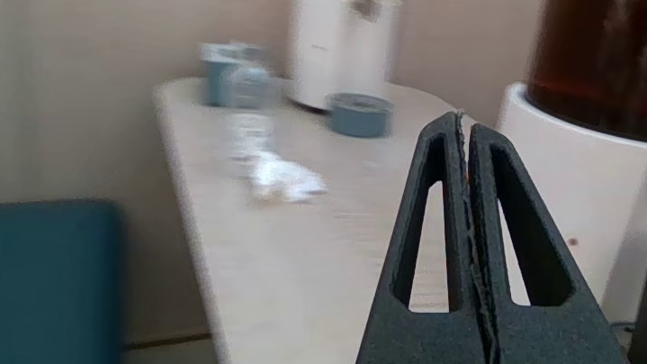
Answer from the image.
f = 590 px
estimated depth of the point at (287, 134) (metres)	1.161
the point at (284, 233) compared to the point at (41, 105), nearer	point at (284, 233)
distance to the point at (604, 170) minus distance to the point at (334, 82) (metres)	-0.751
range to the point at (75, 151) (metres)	1.405
